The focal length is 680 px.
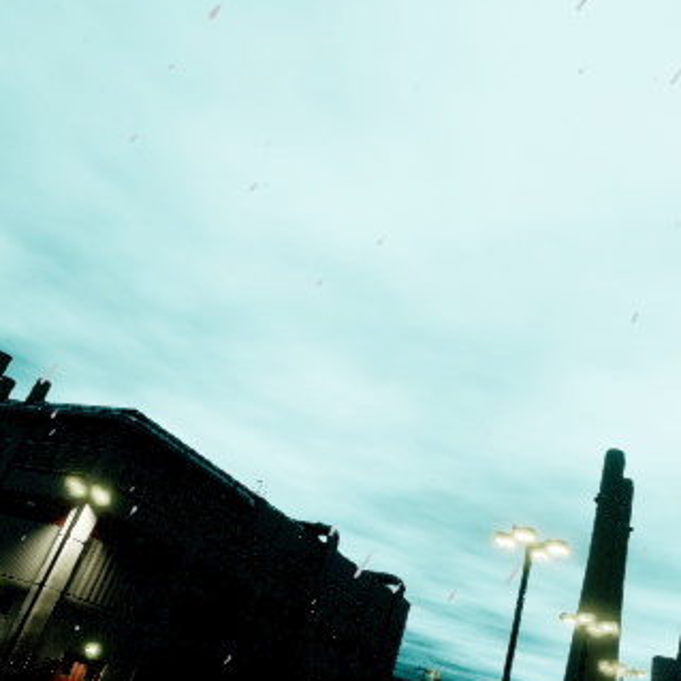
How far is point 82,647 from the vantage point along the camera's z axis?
36.4 meters

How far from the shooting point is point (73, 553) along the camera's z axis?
35.9 meters

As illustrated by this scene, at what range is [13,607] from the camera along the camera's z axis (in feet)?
115

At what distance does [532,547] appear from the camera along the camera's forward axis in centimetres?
2153

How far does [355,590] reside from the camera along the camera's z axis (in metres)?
59.0

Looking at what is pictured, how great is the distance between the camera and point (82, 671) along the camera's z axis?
36.5 meters

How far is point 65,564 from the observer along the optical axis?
35497 millimetres

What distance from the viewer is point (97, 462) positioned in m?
38.3
